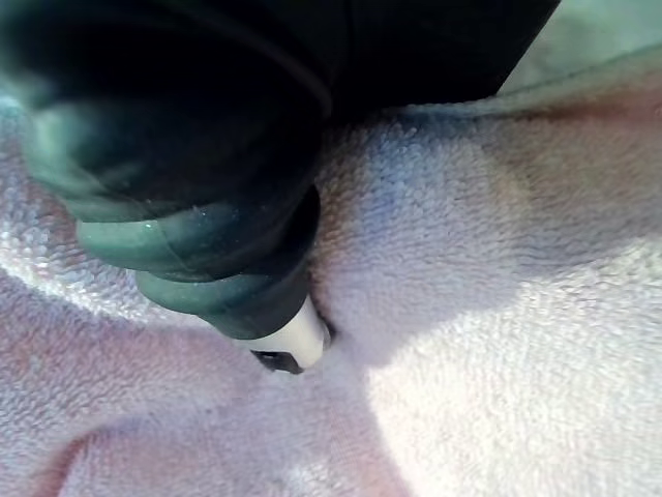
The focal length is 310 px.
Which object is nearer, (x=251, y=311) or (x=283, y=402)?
(x=251, y=311)

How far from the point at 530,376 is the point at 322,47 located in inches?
3.75

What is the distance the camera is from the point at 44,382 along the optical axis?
80mm

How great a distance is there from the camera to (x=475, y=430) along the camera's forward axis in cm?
9.5

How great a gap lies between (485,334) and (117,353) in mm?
102

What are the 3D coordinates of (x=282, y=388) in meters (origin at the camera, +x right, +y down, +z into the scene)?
(-0.013, 0.043, 0.106)

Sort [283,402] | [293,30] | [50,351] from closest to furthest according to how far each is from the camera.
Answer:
[293,30]
[50,351]
[283,402]

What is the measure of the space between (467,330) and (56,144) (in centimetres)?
9.4

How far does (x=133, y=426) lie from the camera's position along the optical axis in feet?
0.306

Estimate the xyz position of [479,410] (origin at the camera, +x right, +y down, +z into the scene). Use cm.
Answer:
(4.7, 4.5, 9.4)

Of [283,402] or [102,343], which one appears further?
[283,402]

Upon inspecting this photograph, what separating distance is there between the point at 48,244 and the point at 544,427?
5.32 inches

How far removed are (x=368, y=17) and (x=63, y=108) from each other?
5.6 centimetres

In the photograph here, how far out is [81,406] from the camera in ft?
0.278

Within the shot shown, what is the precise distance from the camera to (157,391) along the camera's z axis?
94 mm

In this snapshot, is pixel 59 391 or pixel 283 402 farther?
pixel 283 402

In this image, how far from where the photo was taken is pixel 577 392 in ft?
0.275

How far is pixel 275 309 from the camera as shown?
66mm

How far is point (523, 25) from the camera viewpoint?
7.2 cm

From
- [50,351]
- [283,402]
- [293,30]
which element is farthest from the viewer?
[283,402]

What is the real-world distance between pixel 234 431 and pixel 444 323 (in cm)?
7.6

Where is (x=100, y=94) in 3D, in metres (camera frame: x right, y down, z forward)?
(-0.027, -0.020, 0.038)

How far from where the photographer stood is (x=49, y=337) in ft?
0.257
